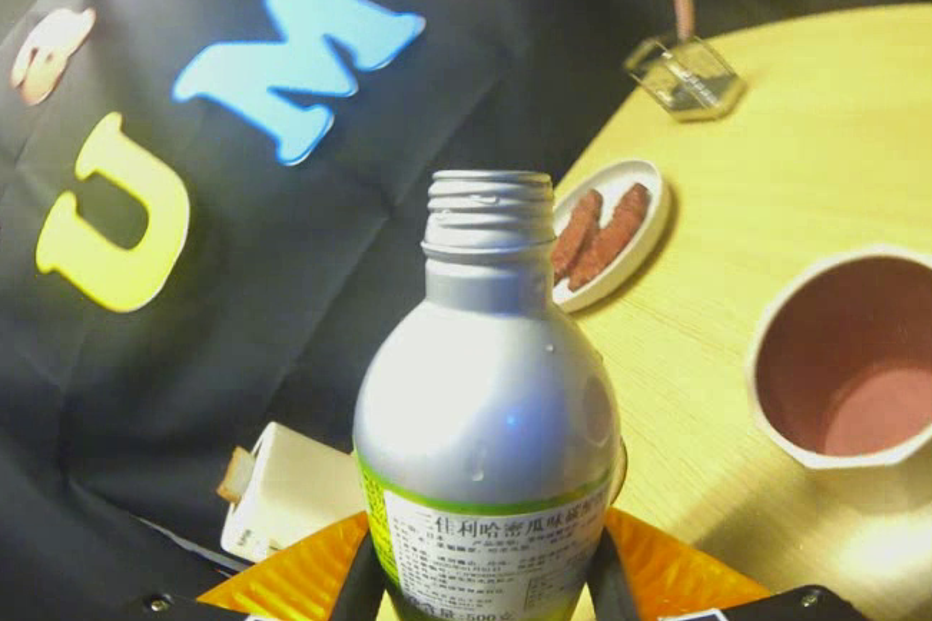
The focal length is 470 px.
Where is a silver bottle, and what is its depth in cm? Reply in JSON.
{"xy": [487, 424], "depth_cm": 8.5}
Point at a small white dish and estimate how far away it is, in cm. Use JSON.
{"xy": [614, 231], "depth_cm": 44.8}
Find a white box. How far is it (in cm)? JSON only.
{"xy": [285, 488], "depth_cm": 40.8}
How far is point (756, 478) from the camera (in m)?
0.219
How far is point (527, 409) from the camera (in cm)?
8.7
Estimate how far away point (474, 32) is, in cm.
61.9
